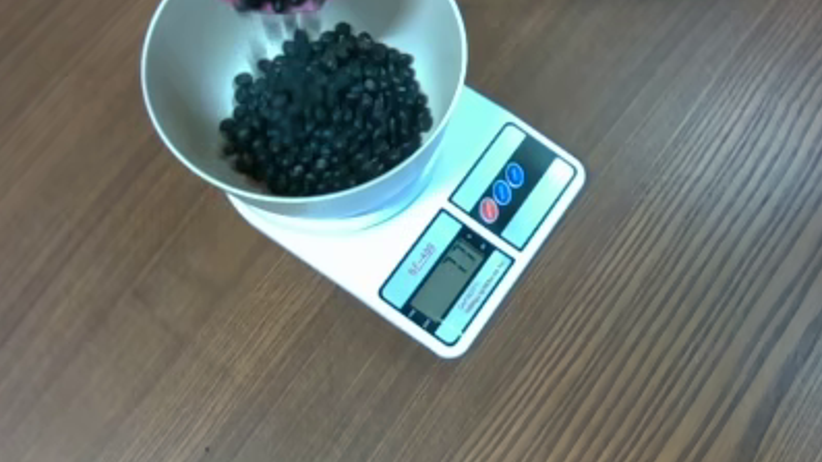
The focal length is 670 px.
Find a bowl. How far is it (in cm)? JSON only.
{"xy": [210, 40], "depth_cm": 37.9}
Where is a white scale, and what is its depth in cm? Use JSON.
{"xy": [431, 264], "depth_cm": 40.2}
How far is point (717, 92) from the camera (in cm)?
45.8
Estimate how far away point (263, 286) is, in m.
0.42
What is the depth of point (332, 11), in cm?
41.0
